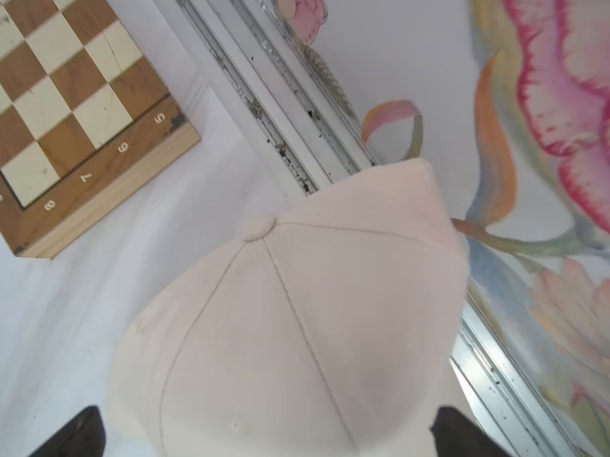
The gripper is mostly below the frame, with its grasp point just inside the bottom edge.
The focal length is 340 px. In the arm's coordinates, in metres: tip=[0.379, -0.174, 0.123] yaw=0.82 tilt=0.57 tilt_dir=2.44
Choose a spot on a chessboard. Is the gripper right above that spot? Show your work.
Chessboard: at (55, 112)
Going straight down, the gripper lands at: (275, 346)
Offset right in the picture ≈ -0.125 m
Offset up in the picture ≈ 0.125 m
Picture right, in the arm's axes = (cos(yaw), sin(yaw)) = (cos(0.82), sin(0.82)) = (0.682, 0.731)
Picture up, in the arm's axes = (-sin(yaw), cos(yaw)) = (-0.731, 0.682)
Move = offset right × picture right + offset up × picture up = -0.125 × (0.682, 0.731) + 0.125 × (-0.731, 0.682) = (-0.177, -0.006) m
New position = tip + move = (0.379, -0.174) + (-0.177, -0.006) = (0.202, -0.180) m
Length of the move = √((-0.177)² + (-0.006)²) = 0.177 m
Lined up (within 0.02 m)? 0.177 ≥ 0.02, so no
